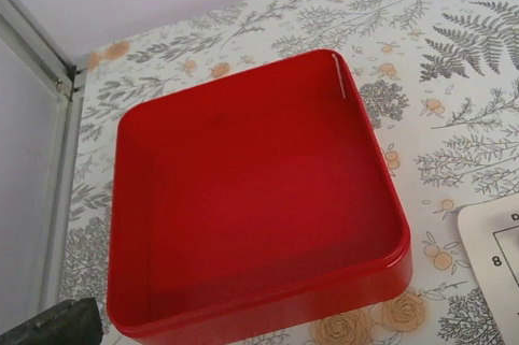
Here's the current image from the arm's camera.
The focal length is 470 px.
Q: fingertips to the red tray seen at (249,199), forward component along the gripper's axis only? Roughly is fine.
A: Roughly 9 inches
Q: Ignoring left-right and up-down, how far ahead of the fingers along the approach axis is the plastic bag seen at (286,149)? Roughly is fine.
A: Not in frame
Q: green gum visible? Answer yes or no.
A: No
